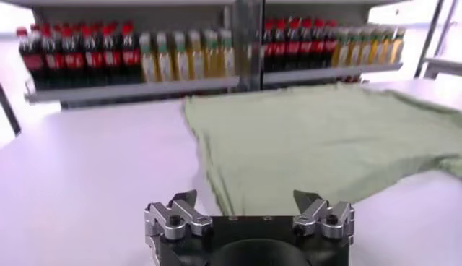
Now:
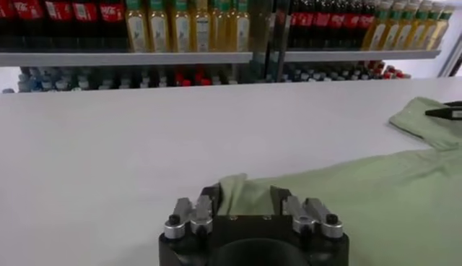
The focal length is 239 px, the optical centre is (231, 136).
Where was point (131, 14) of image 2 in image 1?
[144, 56]
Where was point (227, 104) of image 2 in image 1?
[207, 106]
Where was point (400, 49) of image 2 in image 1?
[365, 64]
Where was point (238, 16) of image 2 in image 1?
[225, 50]
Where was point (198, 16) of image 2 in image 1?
[194, 53]
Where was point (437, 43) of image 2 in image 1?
[398, 57]
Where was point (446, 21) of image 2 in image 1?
[401, 39]
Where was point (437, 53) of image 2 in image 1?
[400, 65]
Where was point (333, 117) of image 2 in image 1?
[277, 108]
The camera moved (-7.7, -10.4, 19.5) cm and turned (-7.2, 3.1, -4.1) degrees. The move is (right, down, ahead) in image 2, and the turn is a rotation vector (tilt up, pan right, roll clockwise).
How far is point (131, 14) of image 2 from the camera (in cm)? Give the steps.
In image 1: (144, 56)
Lens distortion: small
Corrected for the turn = (144, 56) rotated by (7.2, -3.1, 4.1) degrees = (131, 12)
Parallax in y = 12 - 14 = -2 px, too small to triangulate
Estimated depth: about 73.8 cm
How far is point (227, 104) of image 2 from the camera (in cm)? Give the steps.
In image 1: (207, 106)
Lens distortion: small
Corrected for the turn = (207, 106) rotated by (7.2, -3.1, 4.1) degrees = (196, 72)
Parallax in y = 72 - 104 = -32 px
Pixels from centre = 72 - 136 = -64 px
Depth = (focal length * move down - pixels from centre * move ahead) / parallax = (239 * (-10.4) - (-64) * 19.5) / (-32) = (-2485.6 - (-1248)) / (-32) = -1237.6 / (-32) = 38.7 cm
